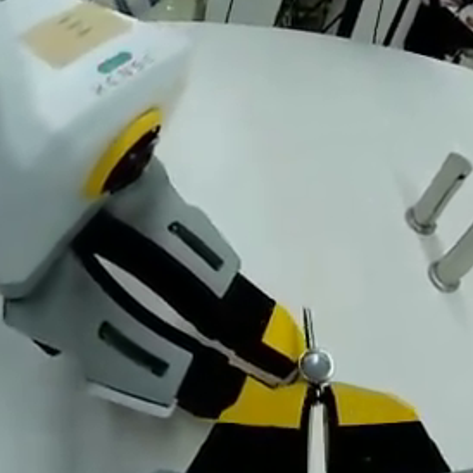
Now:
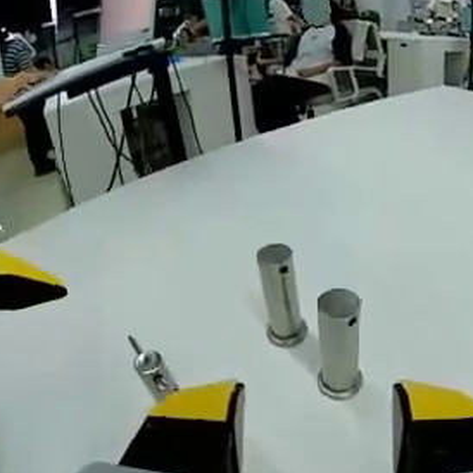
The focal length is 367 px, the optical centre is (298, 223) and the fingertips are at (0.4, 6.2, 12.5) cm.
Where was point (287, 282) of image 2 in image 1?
[454, 187]
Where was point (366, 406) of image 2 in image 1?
[453, 305]
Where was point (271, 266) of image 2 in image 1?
[455, 170]
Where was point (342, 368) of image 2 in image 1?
[454, 269]
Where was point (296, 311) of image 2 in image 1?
[439, 211]
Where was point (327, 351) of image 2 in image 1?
[458, 250]
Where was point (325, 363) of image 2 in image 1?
[446, 258]
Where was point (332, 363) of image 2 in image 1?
[451, 261]
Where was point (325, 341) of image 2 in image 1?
[464, 243]
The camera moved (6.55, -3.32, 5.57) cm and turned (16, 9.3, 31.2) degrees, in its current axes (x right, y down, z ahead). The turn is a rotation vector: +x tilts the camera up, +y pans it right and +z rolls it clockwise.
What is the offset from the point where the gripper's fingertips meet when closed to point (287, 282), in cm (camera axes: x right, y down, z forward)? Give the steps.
In image 1: (454, 187)
Lens distortion: too large to triangulate
Estimated depth ≈ 19.7 cm
Right of the camera = (x - centre x) × depth / focal length = (287 - 298) × 19.7 / 367 = -0.6 cm
Down from the camera = (y - centre y) × depth / focal length = (282 - 223) × 19.7 / 367 = 3.2 cm
Offset = (right, down, depth) - fingertips = (-0.6, 3.2, 19.7) - (0.4, 6.2, 12.5) = (-1.0, -3.0, 7.2) cm
Would the fingertips close on that exact spot? no
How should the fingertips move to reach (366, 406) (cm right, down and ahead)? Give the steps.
In image 1: (453, 305)
Lens distortion: too large to triangulate
Estimated depth ≈ 17.6 cm
Right of the camera ≈ 3.7 cm
Down from the camera ≈ 9.8 cm
Offset = (right, down, depth) - fingertips = (3.7, 9.8, 17.6) - (0.4, 6.2, 12.5) = (3.3, 3.6, 5.1) cm
Would the fingertips close on that exact spot? no
